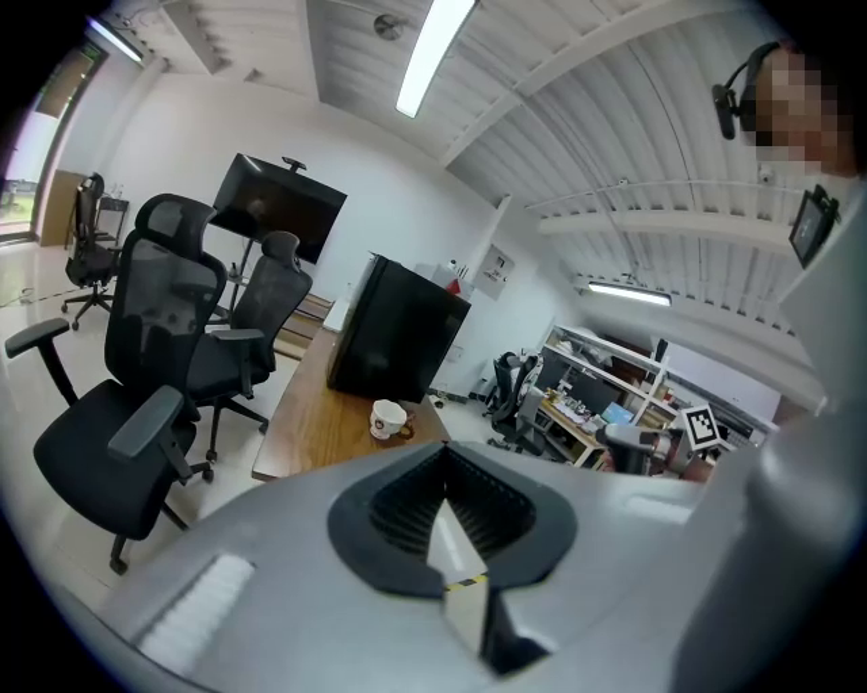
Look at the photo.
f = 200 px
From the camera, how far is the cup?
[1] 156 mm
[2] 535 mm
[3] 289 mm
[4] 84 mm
[2] 535 mm
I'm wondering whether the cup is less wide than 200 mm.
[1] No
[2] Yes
[2] Yes
